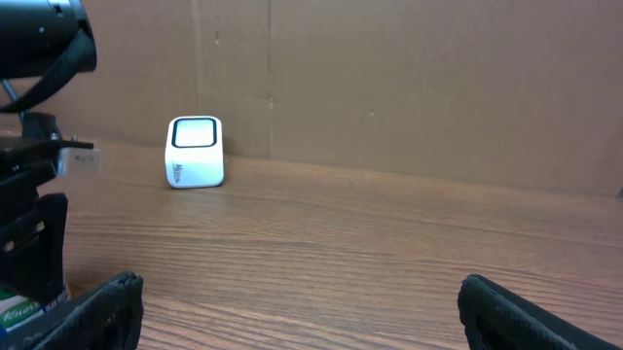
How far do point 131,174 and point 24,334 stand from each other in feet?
1.838

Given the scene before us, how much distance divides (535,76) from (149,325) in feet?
2.096

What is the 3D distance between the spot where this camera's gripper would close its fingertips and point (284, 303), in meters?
0.244

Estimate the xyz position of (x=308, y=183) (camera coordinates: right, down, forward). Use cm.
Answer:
(-0.1, 1.7, 56.0)

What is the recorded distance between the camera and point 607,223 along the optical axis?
49.3 cm

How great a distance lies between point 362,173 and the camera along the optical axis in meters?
0.612

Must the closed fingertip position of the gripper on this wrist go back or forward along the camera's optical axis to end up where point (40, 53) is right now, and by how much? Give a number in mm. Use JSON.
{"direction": "forward", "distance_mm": 99}

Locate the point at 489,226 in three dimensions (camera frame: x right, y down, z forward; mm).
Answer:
(269, 78, 467)

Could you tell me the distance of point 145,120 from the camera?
0.669 m

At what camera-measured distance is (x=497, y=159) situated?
1.904 feet

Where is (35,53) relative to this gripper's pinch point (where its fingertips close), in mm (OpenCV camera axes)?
(-167, -108, 97)

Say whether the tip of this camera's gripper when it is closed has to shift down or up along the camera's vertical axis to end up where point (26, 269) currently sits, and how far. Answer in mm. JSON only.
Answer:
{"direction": "down", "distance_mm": 32}

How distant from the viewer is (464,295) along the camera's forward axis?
92 mm

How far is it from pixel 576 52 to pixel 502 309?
60.1 cm

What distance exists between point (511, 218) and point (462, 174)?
133mm

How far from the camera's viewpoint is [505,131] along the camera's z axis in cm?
55.7

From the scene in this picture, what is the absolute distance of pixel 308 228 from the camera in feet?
1.432

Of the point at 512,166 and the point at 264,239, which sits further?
the point at 512,166

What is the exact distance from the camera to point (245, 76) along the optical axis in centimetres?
59.3

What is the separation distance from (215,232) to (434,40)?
455mm

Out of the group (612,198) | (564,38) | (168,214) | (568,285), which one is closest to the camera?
(568,285)

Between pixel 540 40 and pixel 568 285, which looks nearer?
pixel 568 285

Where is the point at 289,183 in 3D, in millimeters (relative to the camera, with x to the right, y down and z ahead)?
(-33, 17, 557)

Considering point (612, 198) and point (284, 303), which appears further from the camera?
point (612, 198)

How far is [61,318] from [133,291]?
0.025 meters

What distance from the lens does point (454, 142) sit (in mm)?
580

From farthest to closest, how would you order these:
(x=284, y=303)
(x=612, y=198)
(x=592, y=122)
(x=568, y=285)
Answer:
(x=612, y=198) > (x=592, y=122) > (x=568, y=285) > (x=284, y=303)
